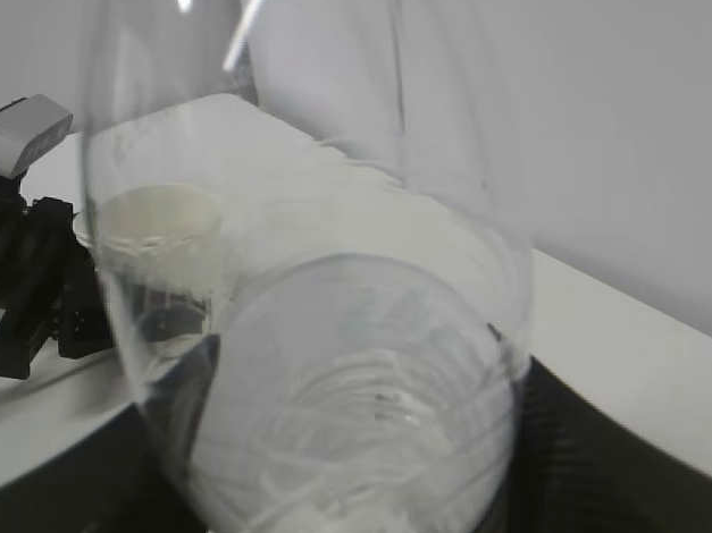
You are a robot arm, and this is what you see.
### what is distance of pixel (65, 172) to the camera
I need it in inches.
23.0

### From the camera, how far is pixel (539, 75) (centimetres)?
32.6

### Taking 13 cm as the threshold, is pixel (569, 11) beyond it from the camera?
yes

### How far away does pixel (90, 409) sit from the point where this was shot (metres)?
0.309

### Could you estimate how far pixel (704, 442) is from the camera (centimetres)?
25.6

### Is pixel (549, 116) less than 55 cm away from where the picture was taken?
yes

